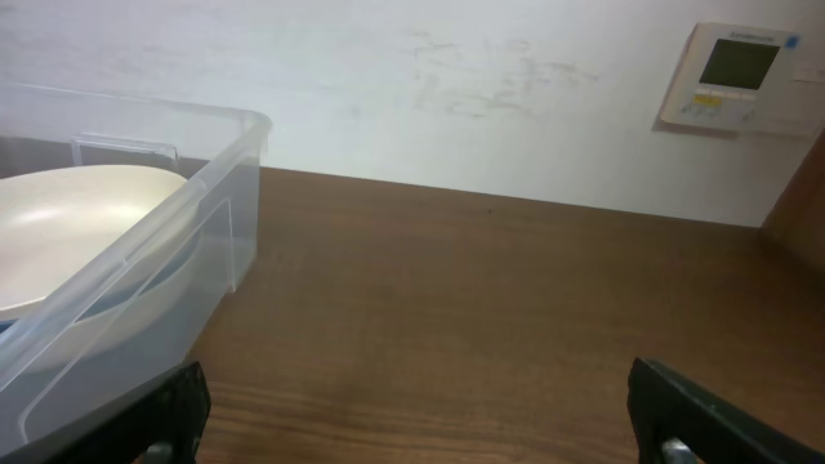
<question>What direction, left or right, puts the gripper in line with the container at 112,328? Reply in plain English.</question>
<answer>Left, as far as I can tell.</answer>
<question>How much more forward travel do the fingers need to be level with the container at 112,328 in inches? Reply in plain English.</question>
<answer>Around 3.9 inches to go.</answer>
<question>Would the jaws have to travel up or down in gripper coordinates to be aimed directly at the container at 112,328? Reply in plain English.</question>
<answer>It's down in the gripper's frame.</answer>
